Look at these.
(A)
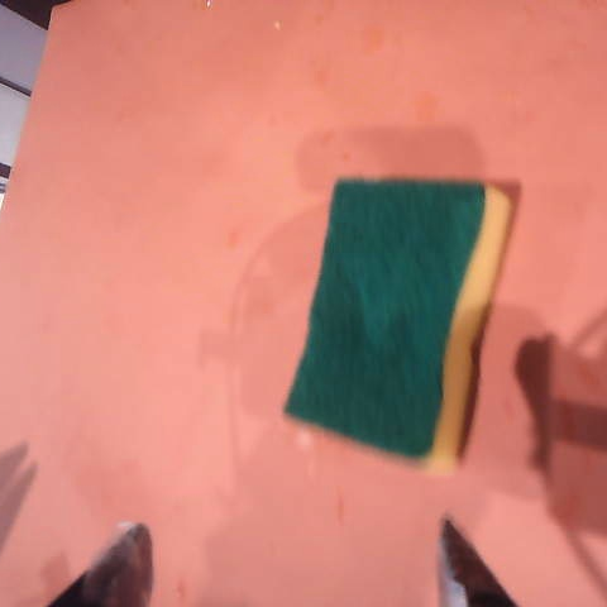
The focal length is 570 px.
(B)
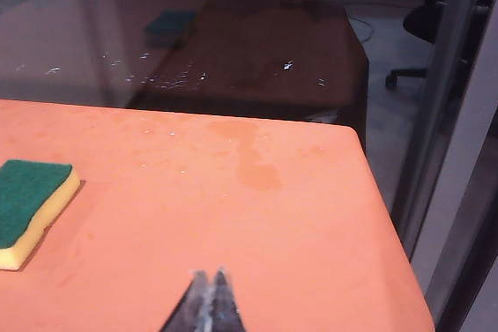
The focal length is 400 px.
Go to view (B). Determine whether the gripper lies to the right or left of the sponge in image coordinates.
Right.

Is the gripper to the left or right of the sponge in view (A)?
Left.

